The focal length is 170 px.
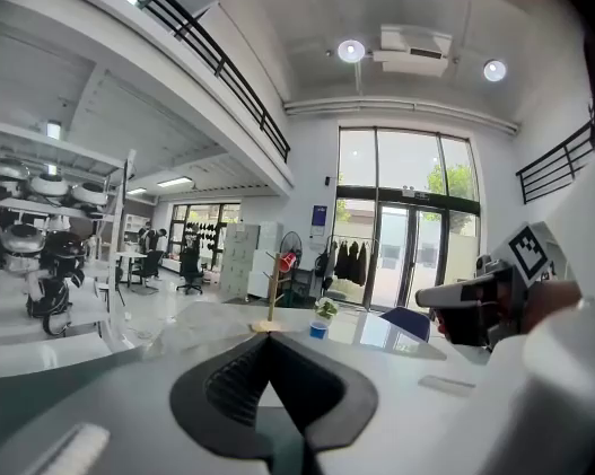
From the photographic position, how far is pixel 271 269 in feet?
11.534

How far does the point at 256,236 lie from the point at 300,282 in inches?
56.21

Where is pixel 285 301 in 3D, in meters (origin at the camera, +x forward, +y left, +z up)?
(3.160, 0.221, -1.251)

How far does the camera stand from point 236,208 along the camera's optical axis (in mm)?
4817

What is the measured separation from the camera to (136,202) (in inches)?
149.51

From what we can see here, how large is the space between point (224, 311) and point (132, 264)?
13.597ft

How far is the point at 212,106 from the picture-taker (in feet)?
4.954

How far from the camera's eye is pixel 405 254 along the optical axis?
3.676 meters

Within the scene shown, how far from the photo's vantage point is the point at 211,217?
4.999 meters

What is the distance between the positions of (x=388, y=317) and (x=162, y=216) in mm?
6188

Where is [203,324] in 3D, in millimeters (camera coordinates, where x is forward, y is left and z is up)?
(581, 379, -362)

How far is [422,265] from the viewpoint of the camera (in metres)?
3.549

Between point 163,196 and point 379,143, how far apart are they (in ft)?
21.743

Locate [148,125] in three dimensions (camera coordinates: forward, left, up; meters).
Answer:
(1.662, 2.068, 1.705)

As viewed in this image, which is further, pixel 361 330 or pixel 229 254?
pixel 229 254

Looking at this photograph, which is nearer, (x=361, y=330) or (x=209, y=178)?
(x=361, y=330)

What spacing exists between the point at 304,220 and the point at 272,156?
5.368 feet

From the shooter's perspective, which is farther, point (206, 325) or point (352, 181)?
point (352, 181)

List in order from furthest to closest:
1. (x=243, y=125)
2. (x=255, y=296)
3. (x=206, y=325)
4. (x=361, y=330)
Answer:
(x=255, y=296) > (x=243, y=125) > (x=361, y=330) > (x=206, y=325)

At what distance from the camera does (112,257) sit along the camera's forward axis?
83.9cm

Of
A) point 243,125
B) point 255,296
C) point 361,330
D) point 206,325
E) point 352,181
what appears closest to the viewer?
point 206,325

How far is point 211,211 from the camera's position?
502.3cm

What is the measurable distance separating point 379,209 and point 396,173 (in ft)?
3.376
